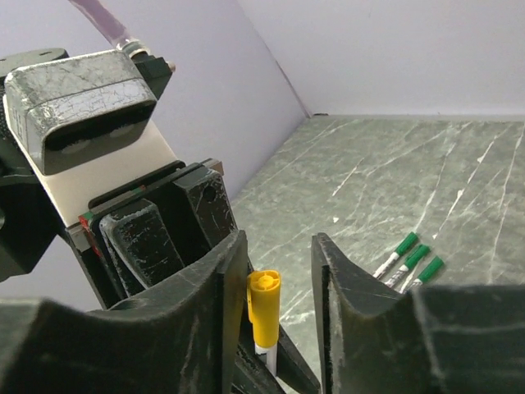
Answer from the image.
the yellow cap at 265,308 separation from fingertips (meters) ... 0.03
